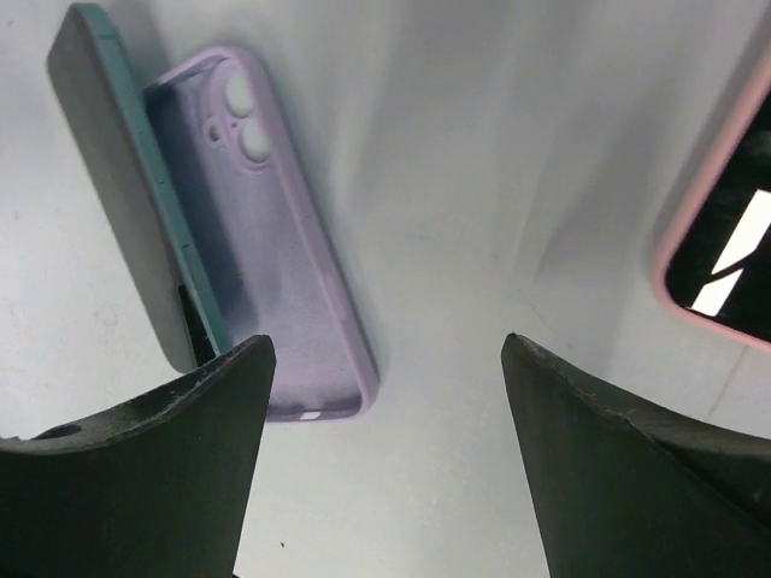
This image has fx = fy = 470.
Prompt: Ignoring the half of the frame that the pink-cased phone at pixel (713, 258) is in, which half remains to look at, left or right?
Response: Left.

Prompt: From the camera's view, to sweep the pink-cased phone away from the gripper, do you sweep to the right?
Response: Yes.

